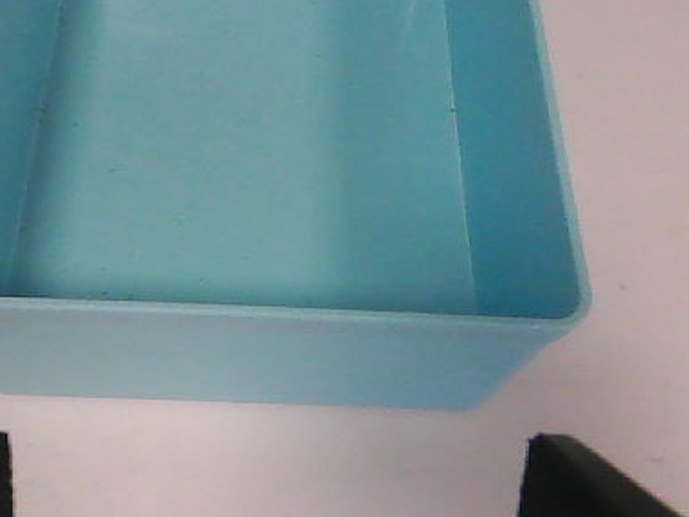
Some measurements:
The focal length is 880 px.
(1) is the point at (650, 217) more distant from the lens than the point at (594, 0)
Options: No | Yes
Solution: No
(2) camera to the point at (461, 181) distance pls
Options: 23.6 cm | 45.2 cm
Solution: 45.2 cm
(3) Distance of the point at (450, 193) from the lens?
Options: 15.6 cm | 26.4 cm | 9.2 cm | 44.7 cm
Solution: 44.7 cm
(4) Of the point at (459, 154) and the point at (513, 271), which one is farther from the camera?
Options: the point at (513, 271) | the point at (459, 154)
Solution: the point at (459, 154)
